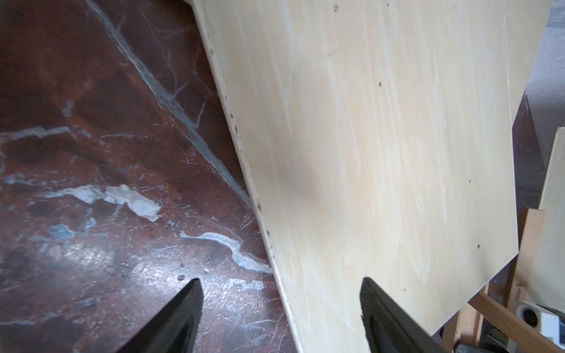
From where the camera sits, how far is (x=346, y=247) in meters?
0.144

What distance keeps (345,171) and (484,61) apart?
0.197 meters

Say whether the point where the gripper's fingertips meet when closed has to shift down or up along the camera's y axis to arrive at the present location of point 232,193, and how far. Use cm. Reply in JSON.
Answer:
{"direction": "up", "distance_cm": 3.7}

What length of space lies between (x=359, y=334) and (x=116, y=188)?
0.655ft

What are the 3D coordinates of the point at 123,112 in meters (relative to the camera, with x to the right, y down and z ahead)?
(-0.093, -0.035, 0.117)

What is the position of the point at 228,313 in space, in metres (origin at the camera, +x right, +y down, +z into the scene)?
(-0.044, 0.107, 0.165)

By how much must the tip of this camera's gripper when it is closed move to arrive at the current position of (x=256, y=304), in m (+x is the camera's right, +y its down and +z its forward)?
(-0.022, 0.056, 0.080)

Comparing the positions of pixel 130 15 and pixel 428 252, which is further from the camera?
pixel 428 252

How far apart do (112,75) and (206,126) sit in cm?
5.6

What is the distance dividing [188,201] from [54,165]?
0.230 feet

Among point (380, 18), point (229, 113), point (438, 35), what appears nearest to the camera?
point (229, 113)

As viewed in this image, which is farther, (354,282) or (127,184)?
(354,282)

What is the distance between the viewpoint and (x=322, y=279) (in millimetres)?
139

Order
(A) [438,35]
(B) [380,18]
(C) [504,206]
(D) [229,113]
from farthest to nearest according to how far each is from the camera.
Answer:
1. (C) [504,206]
2. (A) [438,35]
3. (B) [380,18]
4. (D) [229,113]

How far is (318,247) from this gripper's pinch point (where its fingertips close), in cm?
4.8

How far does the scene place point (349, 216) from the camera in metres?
0.144

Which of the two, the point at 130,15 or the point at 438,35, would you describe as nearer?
the point at 130,15

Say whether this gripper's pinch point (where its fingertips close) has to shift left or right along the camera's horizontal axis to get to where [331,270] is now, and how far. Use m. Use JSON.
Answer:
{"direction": "right", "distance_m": 0.036}

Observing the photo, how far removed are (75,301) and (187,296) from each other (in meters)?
0.097

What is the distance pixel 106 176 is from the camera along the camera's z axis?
0.118 metres

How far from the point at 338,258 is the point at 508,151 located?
0.252 metres

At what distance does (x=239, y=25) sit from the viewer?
4.35 inches

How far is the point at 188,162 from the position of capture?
5.38 inches

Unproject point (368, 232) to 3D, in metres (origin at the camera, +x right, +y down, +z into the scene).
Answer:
(0.067, 0.041, 0.152)

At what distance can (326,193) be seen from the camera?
0.445ft

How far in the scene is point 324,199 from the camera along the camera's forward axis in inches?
5.32

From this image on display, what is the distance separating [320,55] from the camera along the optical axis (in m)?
0.128
